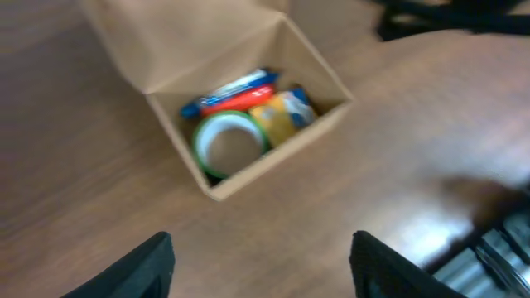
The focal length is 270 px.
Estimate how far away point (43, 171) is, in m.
0.372
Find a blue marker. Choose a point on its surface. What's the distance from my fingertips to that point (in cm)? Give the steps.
Where the fingertips would meet: pixel (263, 244), depth ≈ 9.5 cm
Blue marker: pixel (260, 78), depth ≈ 39.0 cm
Forward = object depth - fingertip depth = 39.0 - 9.5 = 29.5 cm
Right of the fingertips ≈ -0.7 cm
Down from the fingertips ≈ -13.7 cm
Straight-line distance = sqrt(forward^2 + right^2 + down^2) = sqrt(29.5^2 + (-0.7)^2 + (-13.7)^2) = 32.5 cm
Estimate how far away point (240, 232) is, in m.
0.359
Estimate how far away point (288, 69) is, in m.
0.405
